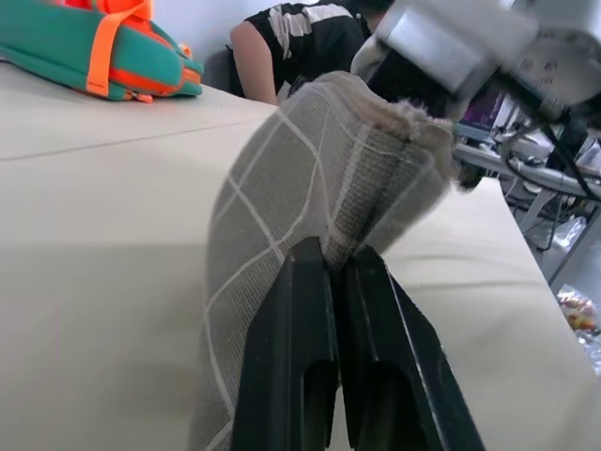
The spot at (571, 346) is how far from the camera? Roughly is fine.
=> 239 mm
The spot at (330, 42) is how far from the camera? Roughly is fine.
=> 977 mm
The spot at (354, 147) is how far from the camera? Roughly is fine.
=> 72 mm
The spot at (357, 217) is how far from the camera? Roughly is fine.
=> 74 mm
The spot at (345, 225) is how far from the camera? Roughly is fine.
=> 75 mm
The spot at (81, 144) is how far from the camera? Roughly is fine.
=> 308 mm
